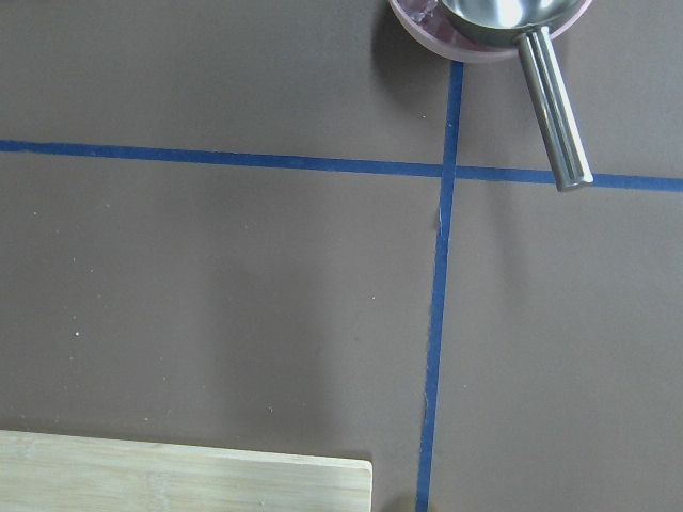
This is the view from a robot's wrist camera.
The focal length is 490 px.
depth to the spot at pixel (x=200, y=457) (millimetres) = 395
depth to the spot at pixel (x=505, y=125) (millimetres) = 387
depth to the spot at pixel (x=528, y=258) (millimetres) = 389
